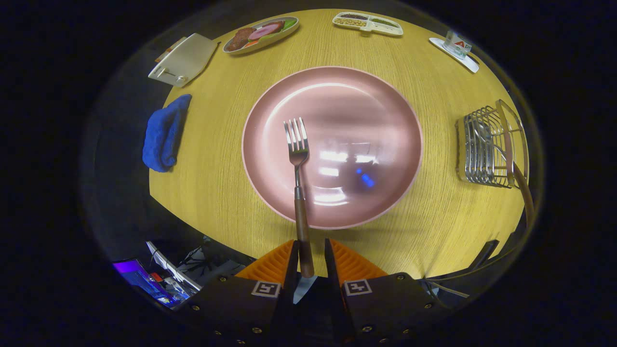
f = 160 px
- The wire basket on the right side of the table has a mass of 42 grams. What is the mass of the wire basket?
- 42 grams
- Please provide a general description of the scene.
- A gripper with orange inner surfaces holds a fork with a brown handle over a round pink plate on a light wood-grain table. Around the plate are a blue cloth, a whitish container, an oval dish with colourful contents, a sectioned tray and a wire basket. The surroundings beyond the table are dark.
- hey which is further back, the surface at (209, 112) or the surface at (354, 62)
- The surface at (209, 112)
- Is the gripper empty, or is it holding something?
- The gripper is holding the handle of a fork.
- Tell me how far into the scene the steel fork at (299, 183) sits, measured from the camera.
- 6.5 inches
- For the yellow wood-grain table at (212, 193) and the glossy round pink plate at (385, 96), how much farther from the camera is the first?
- 3.2 inches
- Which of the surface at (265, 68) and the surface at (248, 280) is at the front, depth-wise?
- The surface at (248, 280)
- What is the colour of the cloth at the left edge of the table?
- Blue
